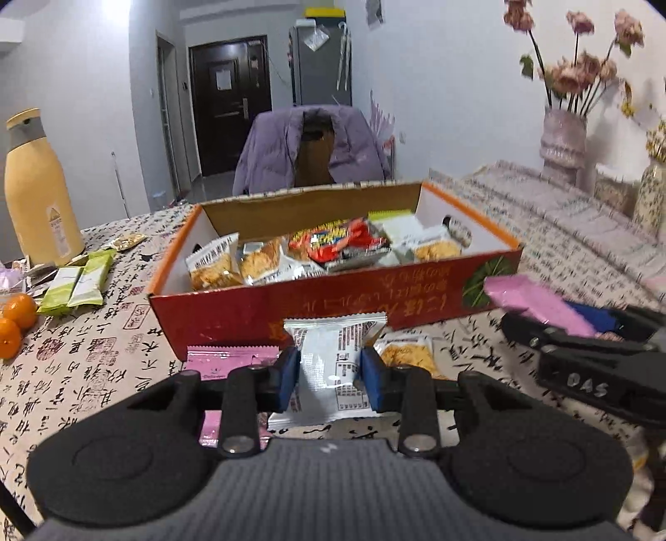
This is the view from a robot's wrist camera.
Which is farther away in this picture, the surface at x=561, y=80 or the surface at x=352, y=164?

surface at x=352, y=164

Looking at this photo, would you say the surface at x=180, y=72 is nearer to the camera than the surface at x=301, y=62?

no

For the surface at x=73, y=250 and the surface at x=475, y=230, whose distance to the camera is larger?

surface at x=73, y=250

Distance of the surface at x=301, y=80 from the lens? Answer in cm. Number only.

252.5

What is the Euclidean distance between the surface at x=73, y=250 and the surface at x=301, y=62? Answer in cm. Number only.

281.5

